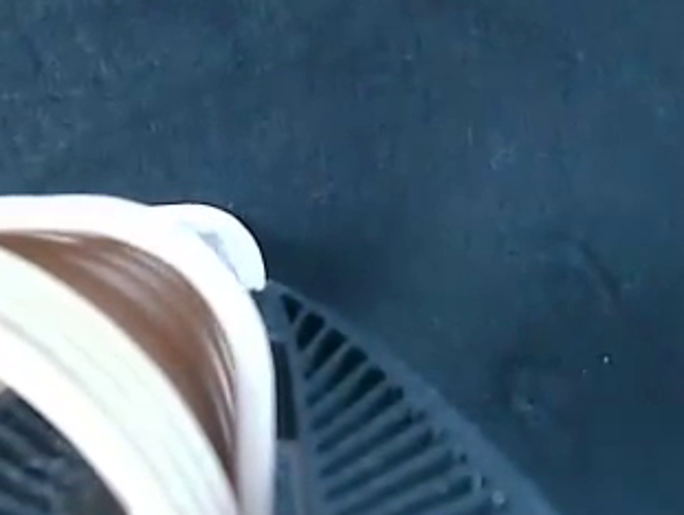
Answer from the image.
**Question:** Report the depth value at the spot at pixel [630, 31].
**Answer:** The spot at pixel [630, 31] appears at a camera distance of 9.6 in.

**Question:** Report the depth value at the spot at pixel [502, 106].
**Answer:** The spot at pixel [502, 106] appears at a camera distance of 9.5 in.

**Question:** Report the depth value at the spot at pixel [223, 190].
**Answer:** The spot at pixel [223, 190] appears at a camera distance of 9.4 in.

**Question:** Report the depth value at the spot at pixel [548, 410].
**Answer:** The spot at pixel [548, 410] appears at a camera distance of 9.7 in.

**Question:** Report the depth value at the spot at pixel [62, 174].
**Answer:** The spot at pixel [62, 174] appears at a camera distance of 9.3 in.

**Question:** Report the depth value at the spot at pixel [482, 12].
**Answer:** The spot at pixel [482, 12] appears at a camera distance of 9.5 in.

